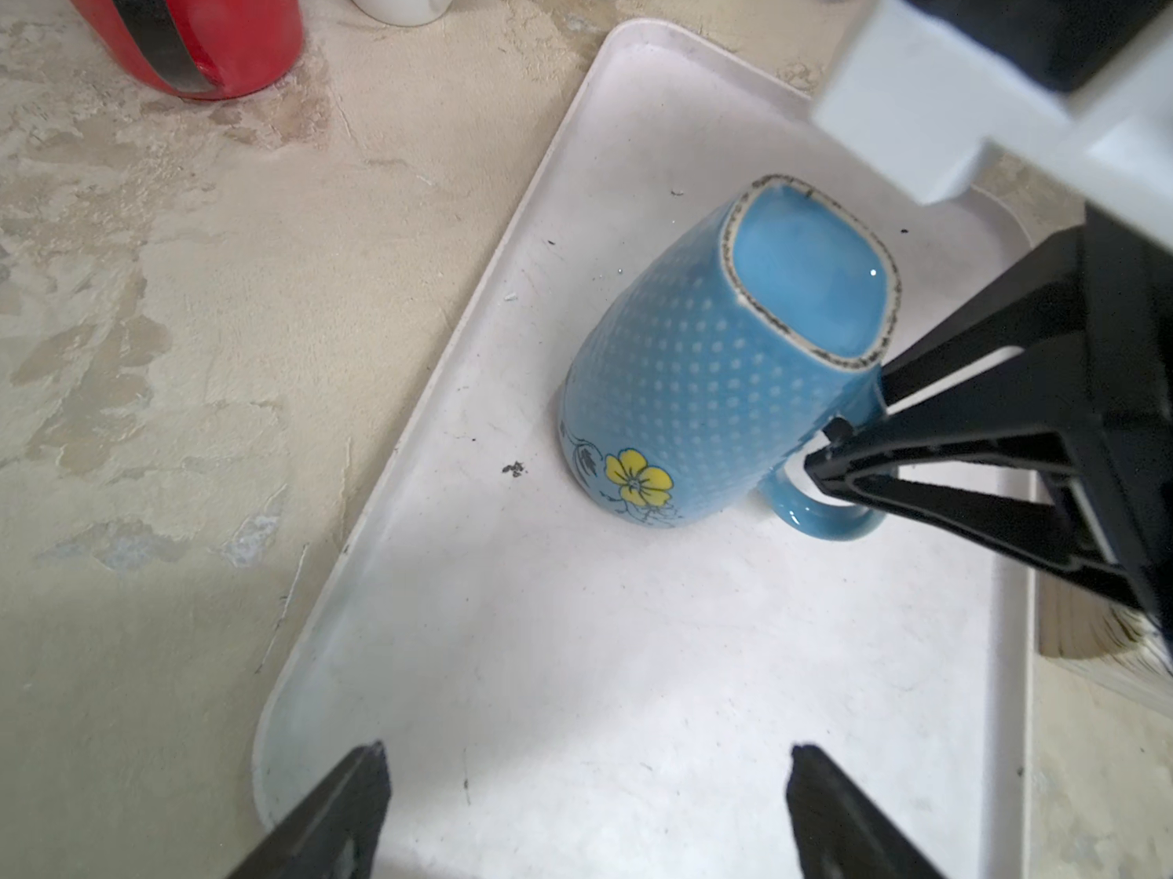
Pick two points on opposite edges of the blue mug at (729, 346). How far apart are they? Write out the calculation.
Real size ≈ 8.9 cm
Edge pixels: (717, 511), (741, 194)
Size in the image = √((741 - 717)² + (511 - 194)²) = 318 px
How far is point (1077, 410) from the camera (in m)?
0.096
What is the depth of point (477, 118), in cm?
26.4
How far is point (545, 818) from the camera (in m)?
0.175
